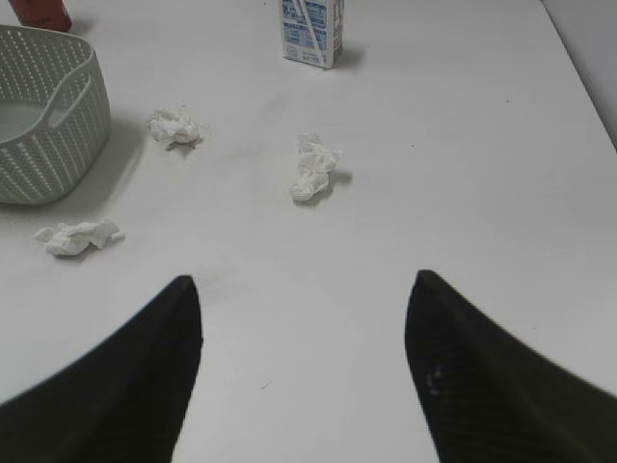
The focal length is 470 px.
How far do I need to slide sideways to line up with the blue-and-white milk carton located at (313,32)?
Right: 0.6 inches
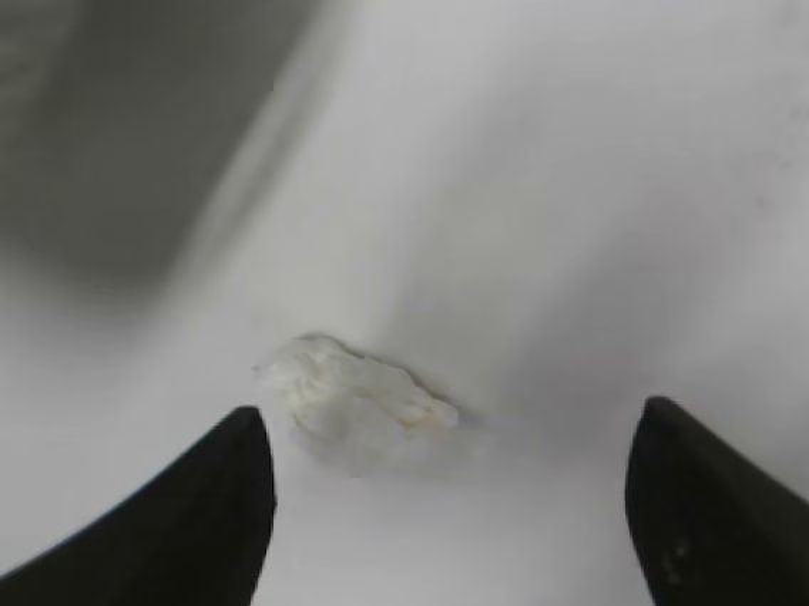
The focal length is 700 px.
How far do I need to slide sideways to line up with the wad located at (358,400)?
Left: 1.1 inches
